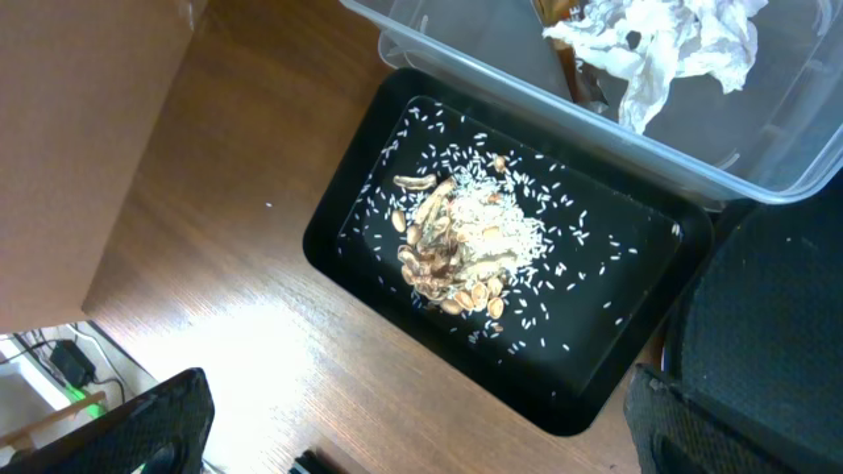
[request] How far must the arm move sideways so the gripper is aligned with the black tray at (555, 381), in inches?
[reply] right: 4.2
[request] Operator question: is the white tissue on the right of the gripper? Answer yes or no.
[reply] yes
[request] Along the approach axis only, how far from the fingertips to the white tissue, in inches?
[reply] 9.4
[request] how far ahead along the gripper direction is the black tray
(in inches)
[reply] 7.3
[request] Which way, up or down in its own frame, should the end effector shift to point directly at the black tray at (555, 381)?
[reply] down
